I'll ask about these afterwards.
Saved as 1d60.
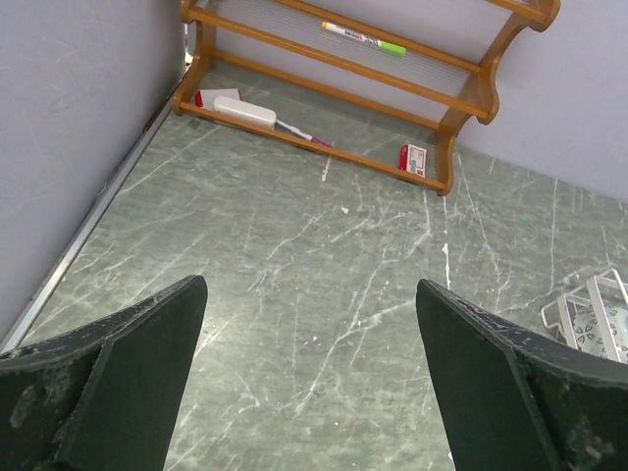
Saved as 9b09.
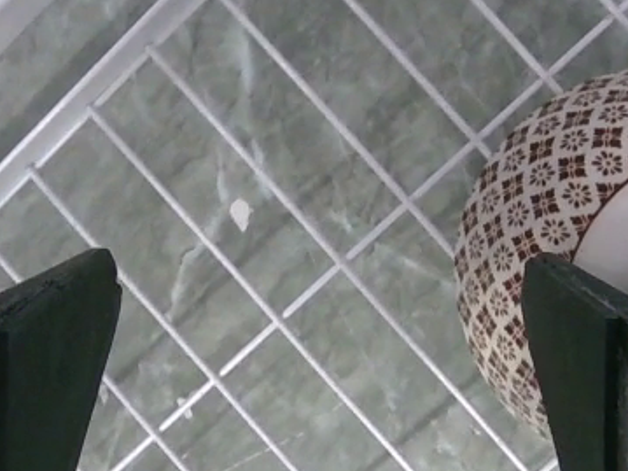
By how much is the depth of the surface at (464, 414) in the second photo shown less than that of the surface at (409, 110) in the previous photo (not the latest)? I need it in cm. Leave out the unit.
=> 52.9
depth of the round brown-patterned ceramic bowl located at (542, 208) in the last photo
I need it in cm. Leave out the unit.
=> 15.6
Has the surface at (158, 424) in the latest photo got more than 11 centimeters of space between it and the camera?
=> yes
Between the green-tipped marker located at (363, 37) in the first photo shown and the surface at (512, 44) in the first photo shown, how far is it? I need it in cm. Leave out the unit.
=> 25.2
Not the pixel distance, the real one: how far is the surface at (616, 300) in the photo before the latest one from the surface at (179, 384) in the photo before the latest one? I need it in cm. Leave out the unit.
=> 69.7
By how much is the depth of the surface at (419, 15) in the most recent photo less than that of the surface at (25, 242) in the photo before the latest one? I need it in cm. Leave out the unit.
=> 17.6
